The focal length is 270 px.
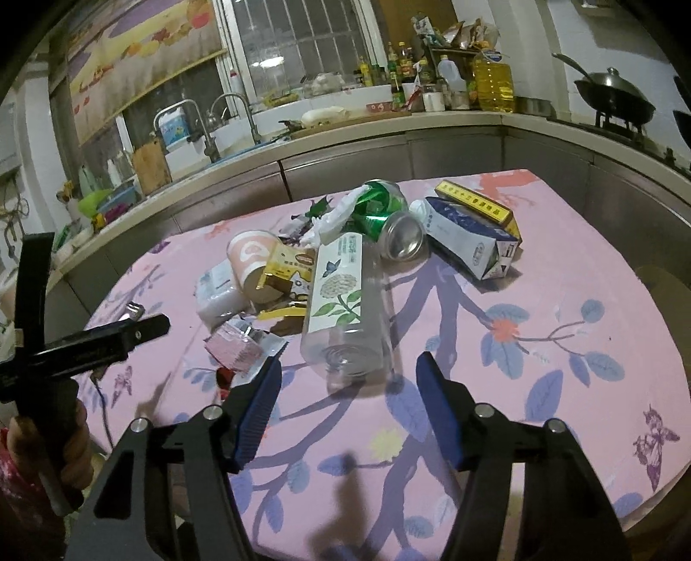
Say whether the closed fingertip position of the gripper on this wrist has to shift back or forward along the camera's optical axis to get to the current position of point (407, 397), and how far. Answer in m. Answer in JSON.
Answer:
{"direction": "forward", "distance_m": 0.055}

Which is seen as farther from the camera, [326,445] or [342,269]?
[342,269]

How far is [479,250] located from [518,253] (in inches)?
3.46

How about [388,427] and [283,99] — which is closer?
[388,427]

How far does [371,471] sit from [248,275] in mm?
222

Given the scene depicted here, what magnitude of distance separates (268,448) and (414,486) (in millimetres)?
115

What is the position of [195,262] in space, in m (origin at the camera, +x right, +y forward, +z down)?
(-0.302, 0.463, -0.066)

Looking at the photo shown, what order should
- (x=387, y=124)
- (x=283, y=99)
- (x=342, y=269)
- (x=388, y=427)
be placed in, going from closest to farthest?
1. (x=388, y=427)
2. (x=342, y=269)
3. (x=387, y=124)
4. (x=283, y=99)

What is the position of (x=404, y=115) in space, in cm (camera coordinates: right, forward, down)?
(17.7, 67.8, -56.3)

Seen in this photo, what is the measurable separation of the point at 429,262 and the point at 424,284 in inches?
1.47

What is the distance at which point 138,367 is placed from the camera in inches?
11.01

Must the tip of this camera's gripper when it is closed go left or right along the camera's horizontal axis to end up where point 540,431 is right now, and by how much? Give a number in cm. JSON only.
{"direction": "right", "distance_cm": 5.7}

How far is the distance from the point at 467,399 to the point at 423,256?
0.795 ft

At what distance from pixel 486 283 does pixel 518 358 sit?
9.1cm

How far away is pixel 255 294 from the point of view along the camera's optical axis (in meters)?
0.291

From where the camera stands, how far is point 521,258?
256 millimetres

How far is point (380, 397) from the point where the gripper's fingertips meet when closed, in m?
0.078

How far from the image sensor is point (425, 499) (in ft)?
0.419

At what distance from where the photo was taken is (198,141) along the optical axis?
94.6 centimetres

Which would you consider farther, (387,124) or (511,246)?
(387,124)

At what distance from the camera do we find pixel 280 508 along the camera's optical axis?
0.143m

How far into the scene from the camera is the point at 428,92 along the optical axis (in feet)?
2.654

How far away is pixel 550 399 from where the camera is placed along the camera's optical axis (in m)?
0.144

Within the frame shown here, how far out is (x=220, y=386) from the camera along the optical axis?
0.212 m

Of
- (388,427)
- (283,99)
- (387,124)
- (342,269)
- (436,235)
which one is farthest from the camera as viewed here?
(283,99)

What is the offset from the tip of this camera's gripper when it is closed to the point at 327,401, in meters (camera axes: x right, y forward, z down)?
(-0.017, 0.070, 0.048)

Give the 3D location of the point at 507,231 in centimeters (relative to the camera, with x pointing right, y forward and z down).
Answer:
(16.8, 23.6, -6.8)
